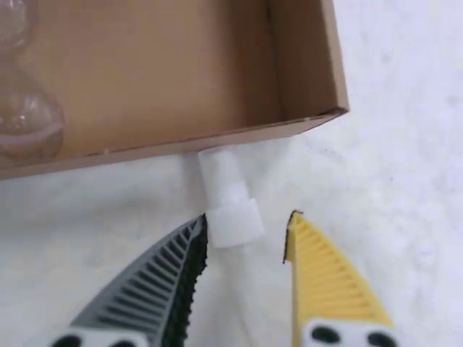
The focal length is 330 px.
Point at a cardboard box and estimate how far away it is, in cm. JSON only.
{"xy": [152, 77], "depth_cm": 16.3}
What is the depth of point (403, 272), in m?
0.17
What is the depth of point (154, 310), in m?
0.09
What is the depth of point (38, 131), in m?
0.14
